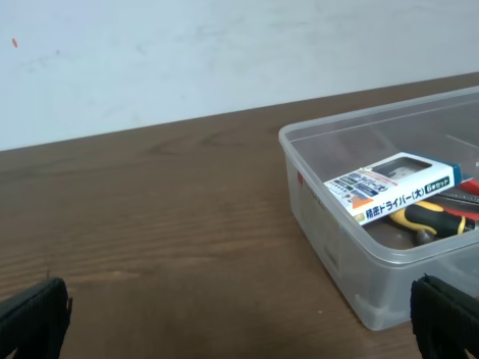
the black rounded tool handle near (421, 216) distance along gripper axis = 19.2 cm
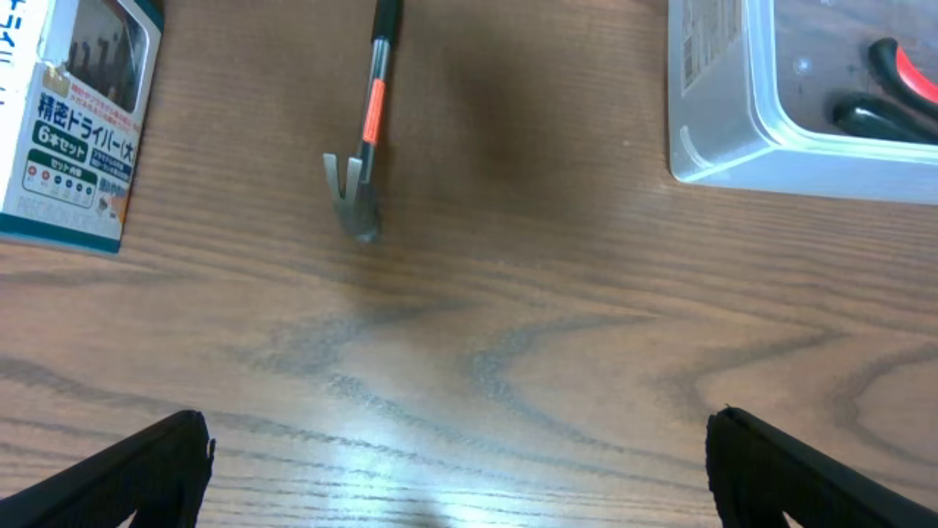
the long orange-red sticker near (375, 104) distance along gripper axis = 17.8 cm
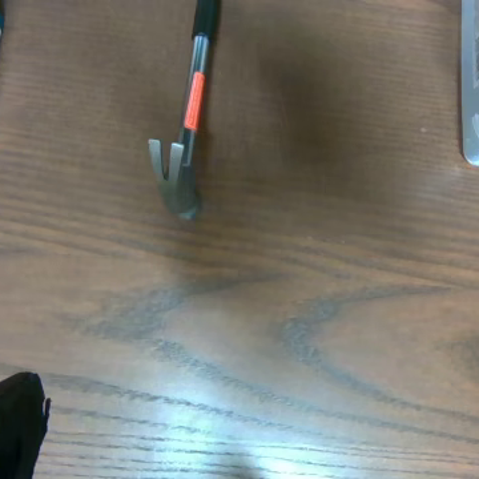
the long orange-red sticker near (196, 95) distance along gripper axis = 17.8 cm
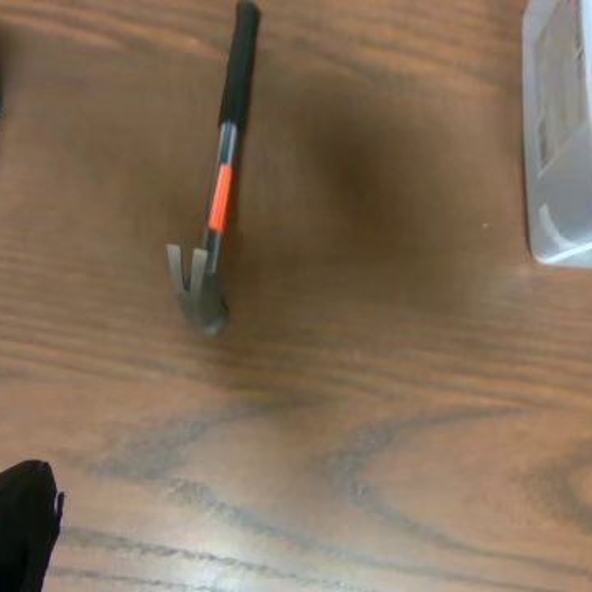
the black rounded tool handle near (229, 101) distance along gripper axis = 22.2 cm
